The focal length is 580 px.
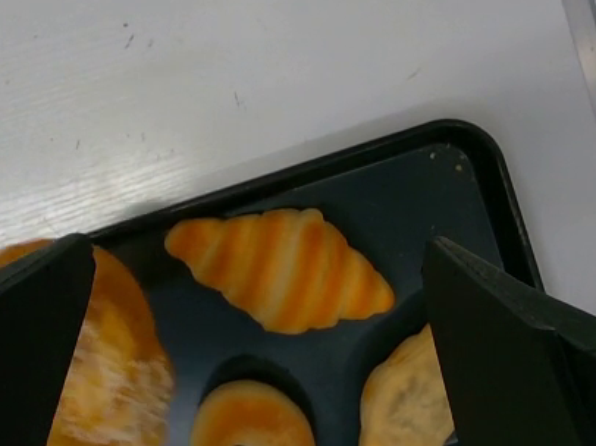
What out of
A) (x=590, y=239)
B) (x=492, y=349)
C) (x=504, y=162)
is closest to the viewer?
(x=492, y=349)

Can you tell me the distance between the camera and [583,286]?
0.415 metres

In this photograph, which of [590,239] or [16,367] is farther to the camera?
[590,239]

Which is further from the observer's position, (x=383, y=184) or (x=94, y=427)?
(x=383, y=184)

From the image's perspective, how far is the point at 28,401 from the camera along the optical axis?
0.118 meters

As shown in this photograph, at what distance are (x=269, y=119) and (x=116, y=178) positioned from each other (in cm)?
11.5

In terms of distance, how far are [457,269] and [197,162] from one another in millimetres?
300

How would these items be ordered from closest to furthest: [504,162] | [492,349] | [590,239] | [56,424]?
[492,349], [56,424], [504,162], [590,239]

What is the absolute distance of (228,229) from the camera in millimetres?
377

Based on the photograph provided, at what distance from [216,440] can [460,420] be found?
29.8 cm

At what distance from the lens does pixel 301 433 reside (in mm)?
393

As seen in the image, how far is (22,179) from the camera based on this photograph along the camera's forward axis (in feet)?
1.302

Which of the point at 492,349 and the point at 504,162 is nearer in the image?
the point at 492,349

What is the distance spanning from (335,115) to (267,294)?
13.0 centimetres

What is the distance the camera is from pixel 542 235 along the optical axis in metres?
0.410

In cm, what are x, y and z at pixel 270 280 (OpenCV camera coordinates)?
(-1.7, 3.6, 36.6)

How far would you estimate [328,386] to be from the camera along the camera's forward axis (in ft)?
1.375

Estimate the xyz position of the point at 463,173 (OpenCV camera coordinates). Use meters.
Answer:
(0.114, -0.035, 0.403)

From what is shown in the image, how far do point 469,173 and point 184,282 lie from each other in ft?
0.699

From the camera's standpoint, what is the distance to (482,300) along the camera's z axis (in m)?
0.105

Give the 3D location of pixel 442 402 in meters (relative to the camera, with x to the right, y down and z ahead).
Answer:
(0.093, 0.115, 0.384)

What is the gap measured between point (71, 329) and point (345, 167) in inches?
11.00

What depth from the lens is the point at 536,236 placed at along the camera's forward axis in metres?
0.410
